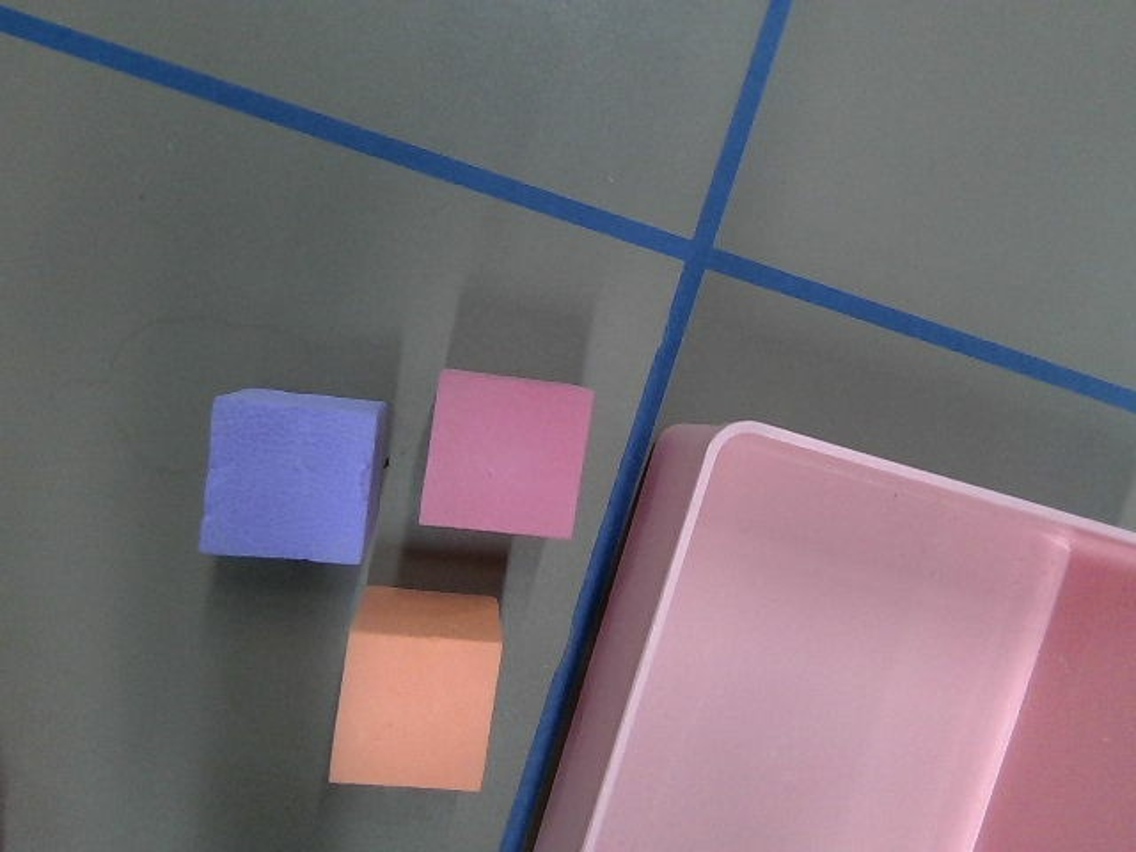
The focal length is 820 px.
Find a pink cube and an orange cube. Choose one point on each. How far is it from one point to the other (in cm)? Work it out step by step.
Pink cube: pixel (506, 435), depth ≈ 31.5 cm
Orange cube: pixel (423, 648), depth ≈ 31.8 cm
Gap in the image plane ≈ 8.9 cm
Depth gap = 31.8 - 31.5 = 0.3 cm
Total distance = sqrt(gap in the image plane^2 + depth gap^2) = sqrt(8.9^2 + 0.3^2) = 8.9 cm
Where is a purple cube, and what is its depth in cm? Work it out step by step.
Pixel: (297, 460)
Opposite edges: (210, 469), (378, 485)
Span in the image = sqrt((378 - 210)^2 + (485 - 469)^2) = 169 px
Actual span ≈ 6.0 cm
Distance = focal length * actual span / span in the image = 820 * 6.0 / 169 = 29.1 cm
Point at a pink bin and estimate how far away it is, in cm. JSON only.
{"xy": [861, 652], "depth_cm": 40.6}
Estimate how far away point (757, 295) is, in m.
0.385
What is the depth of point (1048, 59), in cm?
39.5
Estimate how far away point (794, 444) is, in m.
0.288
